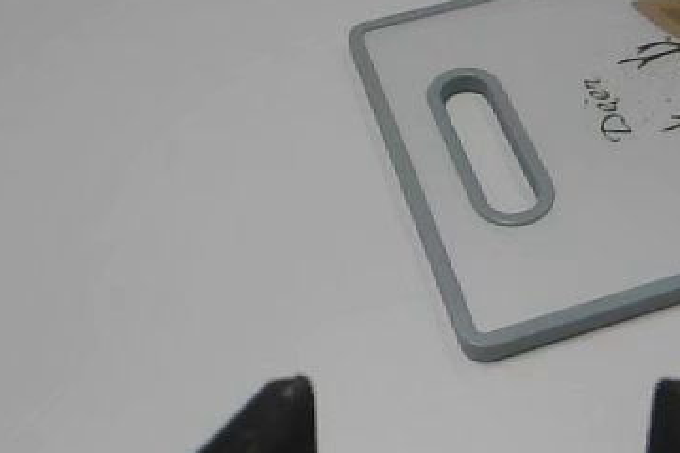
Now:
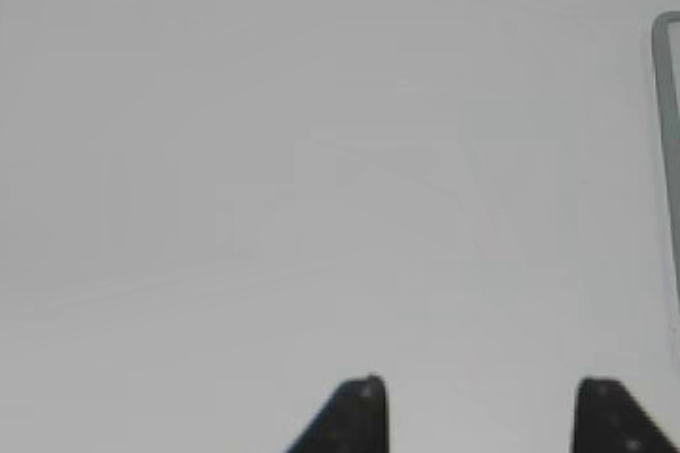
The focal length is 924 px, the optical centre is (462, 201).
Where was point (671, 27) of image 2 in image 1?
[366, 37]
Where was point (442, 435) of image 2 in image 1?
out of view
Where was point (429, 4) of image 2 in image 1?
[120, 74]
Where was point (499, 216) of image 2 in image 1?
[248, 266]
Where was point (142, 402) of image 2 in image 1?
out of view
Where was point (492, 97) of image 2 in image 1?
[209, 150]
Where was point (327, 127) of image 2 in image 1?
[42, 229]
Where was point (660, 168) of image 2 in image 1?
[391, 174]
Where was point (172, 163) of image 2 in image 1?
out of view
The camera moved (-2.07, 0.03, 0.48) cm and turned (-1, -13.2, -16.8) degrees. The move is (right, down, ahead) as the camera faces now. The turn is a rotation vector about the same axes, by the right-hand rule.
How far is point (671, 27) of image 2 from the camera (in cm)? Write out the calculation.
Match in image 1: (366, 37)
Lens distortion: small
Without the rotation = (366, 37) rotated by (1, 13.2, 16.8) degrees = (632, 29)
Parallax in x = 632 − 671 = -39 px
Pixels from centre = 632 − 462 = 170 px
Depth = (focal length × move right − pixels from centre × move ahead) ÷ parallax = (924 × (-2.07) − 170 × 0.48) ÷ (-39) = (-1912.68 − 81.6) ÷ (-39) = -1994.28 ÷ (-39) = 51.1 cm
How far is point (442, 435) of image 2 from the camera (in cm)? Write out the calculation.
Match in image 1: out of view, so can't triangulate
Depth ≈ 36.2 cm
